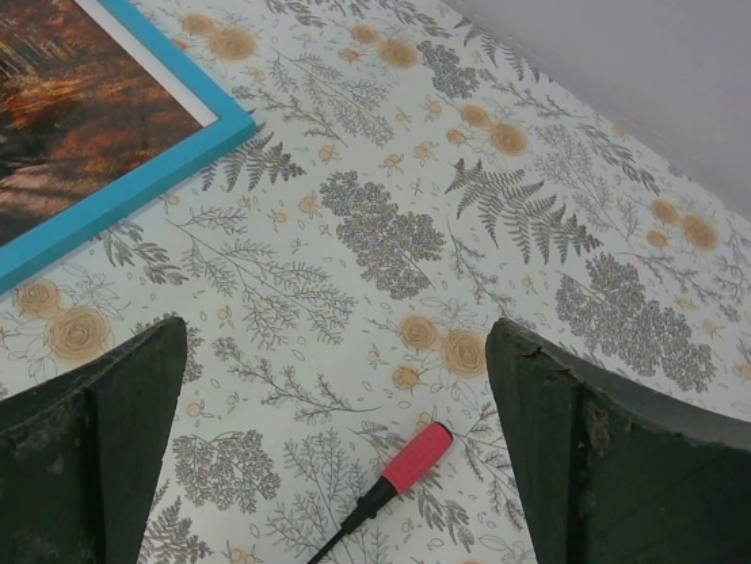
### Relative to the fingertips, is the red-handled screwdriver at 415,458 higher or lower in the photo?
In the photo, the red-handled screwdriver at 415,458 appears lower than the fingertips.

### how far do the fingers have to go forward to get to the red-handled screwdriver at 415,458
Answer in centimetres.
Still 4.6 centimetres.

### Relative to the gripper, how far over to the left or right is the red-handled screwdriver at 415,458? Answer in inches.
Approximately 2.1 inches to the right.

